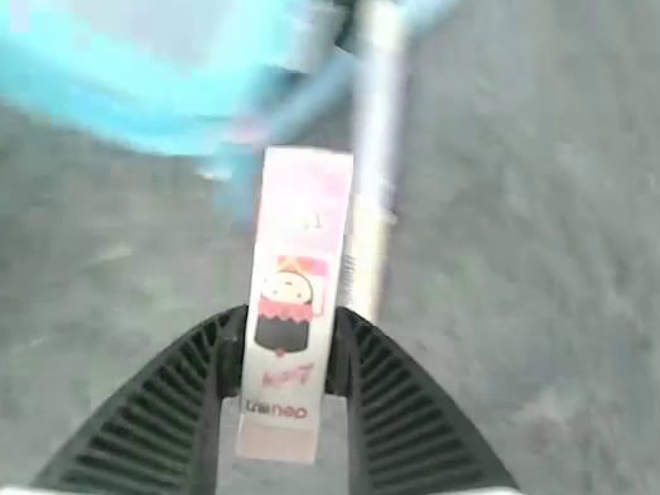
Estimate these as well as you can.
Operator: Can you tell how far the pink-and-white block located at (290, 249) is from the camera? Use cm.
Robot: Approximately 11.6cm
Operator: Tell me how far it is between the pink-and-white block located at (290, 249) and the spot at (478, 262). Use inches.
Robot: Approximately 5.8in
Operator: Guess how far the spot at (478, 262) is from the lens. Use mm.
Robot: Approximately 244mm
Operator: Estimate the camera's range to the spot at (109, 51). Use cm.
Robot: Approximately 22.4cm
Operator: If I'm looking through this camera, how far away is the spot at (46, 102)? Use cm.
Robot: Approximately 22.5cm
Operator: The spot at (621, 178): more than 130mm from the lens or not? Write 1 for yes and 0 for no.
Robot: 1
